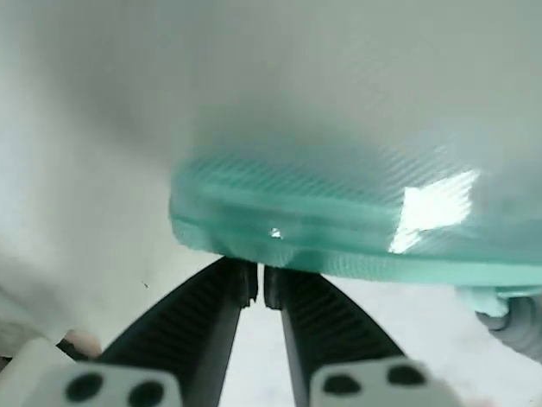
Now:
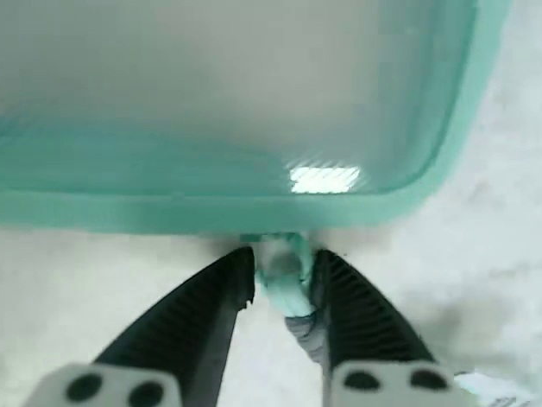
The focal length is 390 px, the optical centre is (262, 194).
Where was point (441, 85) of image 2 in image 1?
out of view
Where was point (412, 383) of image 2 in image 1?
on the gripper
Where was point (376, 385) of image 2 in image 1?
on the gripper
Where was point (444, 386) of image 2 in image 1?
on the gripper
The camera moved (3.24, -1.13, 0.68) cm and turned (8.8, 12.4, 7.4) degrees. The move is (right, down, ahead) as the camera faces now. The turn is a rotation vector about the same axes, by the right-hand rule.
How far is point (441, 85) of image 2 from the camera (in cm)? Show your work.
In image 1: out of view, so can't triangulate
Depth by eye ~ 12.1 cm
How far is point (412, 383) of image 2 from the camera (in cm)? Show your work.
In image 1: it moves with the camera, so can't triangulate
Depth by eye ~ 7.5 cm
